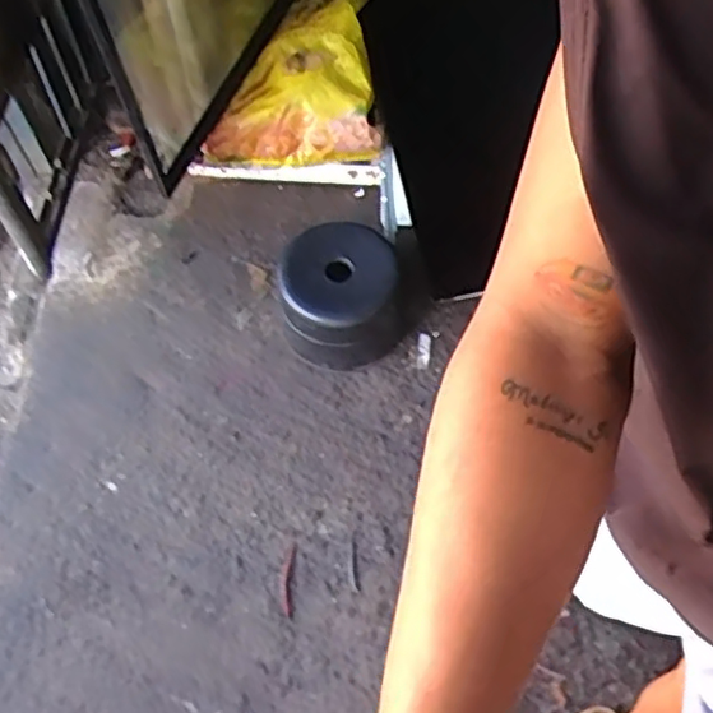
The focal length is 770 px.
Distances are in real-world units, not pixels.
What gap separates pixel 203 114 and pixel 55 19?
30.9 centimetres

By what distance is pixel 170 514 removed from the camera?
1.402 m

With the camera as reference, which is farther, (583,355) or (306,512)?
(306,512)

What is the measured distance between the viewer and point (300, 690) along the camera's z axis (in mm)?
1258

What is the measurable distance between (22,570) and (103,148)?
3.232ft

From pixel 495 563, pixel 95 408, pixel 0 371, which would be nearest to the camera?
pixel 495 563

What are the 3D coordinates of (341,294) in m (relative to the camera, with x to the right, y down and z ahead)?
(-0.027, -0.113, 1.400)

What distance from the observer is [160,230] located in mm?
1671

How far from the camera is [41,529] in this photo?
140.3 cm

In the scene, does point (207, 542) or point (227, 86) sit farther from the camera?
point (227, 86)

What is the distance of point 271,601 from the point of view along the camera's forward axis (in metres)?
1.324

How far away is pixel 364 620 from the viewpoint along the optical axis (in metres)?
1.307

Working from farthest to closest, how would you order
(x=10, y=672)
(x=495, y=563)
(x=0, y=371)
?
(x=0, y=371), (x=10, y=672), (x=495, y=563)

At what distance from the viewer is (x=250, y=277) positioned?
1604 mm

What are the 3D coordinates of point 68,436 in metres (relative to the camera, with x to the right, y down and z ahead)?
(-0.538, 0.151, 1.463)

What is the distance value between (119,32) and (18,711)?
115.4cm

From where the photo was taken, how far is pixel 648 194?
0.883 ft

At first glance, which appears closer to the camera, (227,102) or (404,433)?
(404,433)

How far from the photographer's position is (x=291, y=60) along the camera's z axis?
1.549m

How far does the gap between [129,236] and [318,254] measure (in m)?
0.498

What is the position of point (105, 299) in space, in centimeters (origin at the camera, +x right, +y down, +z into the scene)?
(-50.2, -11.5, 156.6)

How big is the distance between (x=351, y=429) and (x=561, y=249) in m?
1.174

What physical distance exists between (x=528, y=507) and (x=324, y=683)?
1.048 metres
